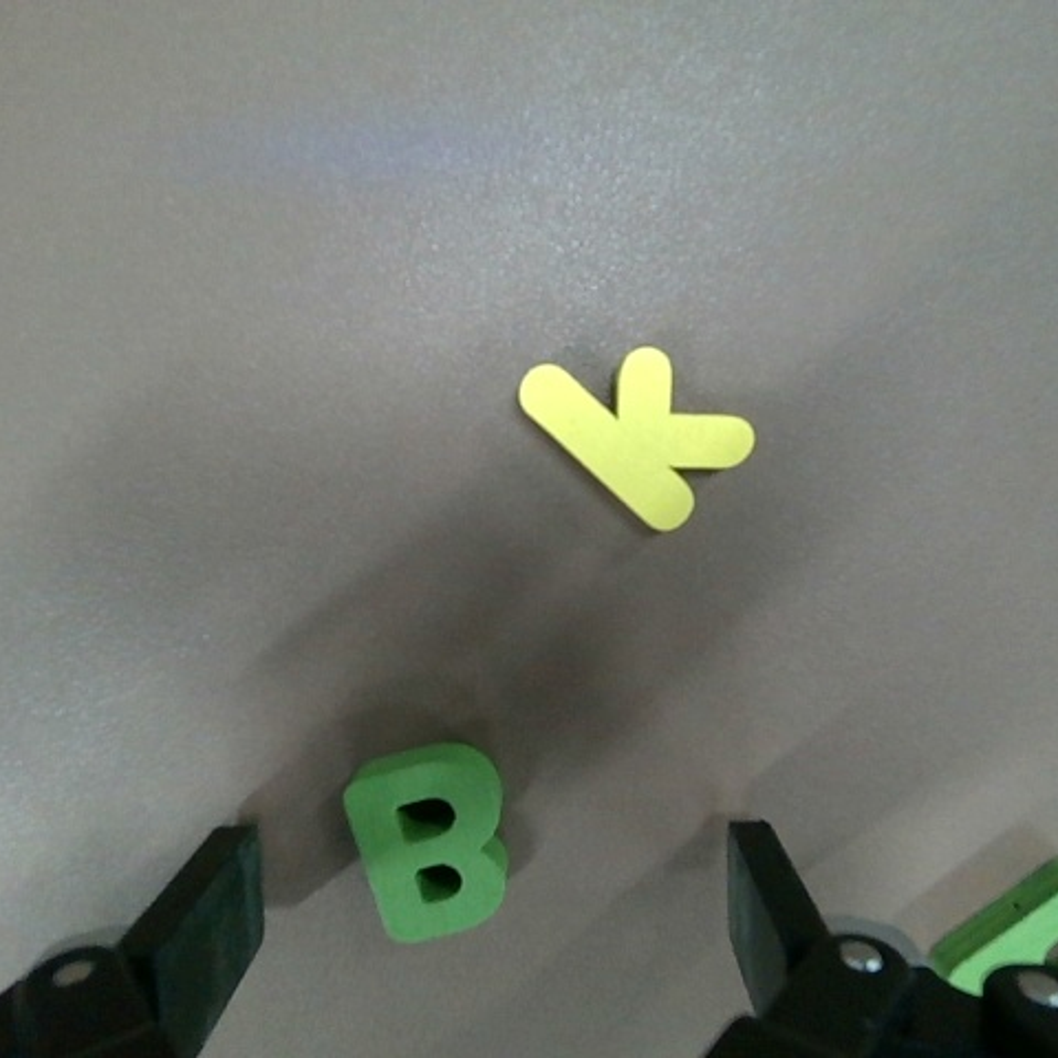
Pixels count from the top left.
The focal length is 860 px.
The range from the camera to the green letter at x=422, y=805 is 0.15 metres.
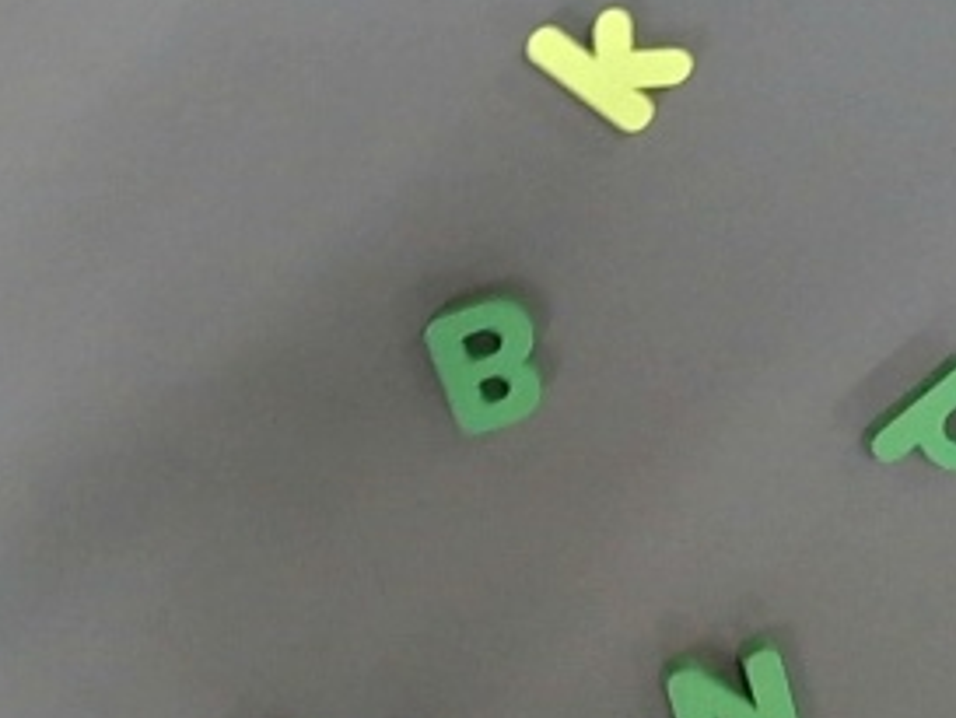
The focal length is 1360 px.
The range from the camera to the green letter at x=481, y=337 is 0.33 metres.
